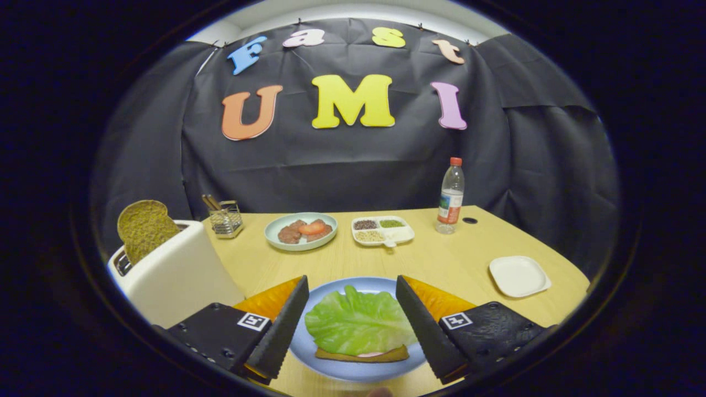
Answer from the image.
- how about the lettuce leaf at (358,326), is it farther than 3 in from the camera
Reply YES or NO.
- YES.
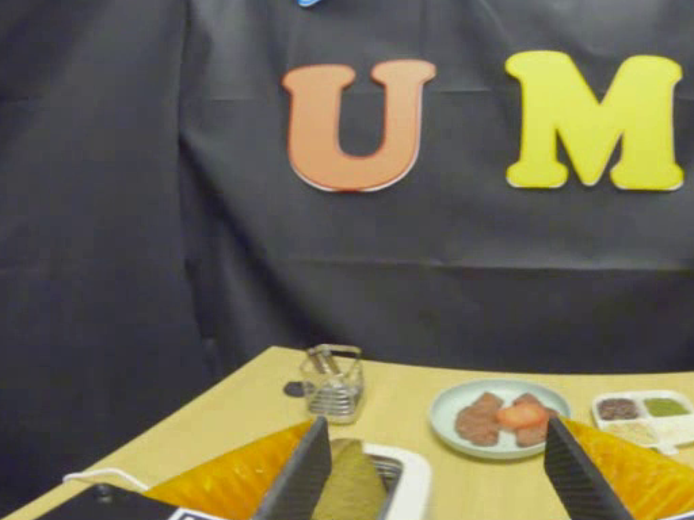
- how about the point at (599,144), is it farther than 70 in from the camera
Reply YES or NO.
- NO.
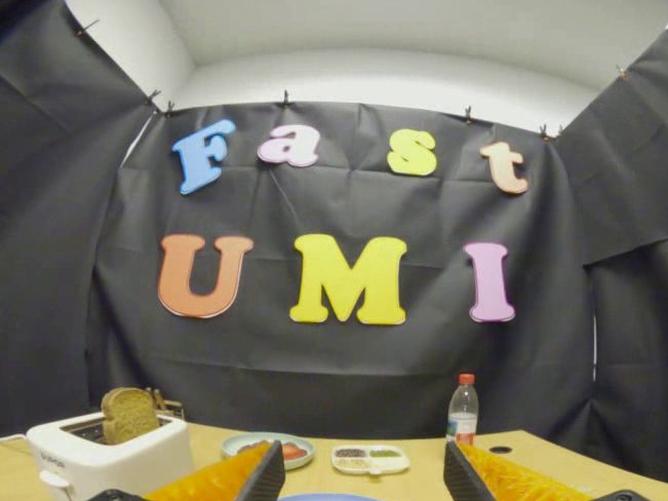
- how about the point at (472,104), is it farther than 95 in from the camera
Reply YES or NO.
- NO.
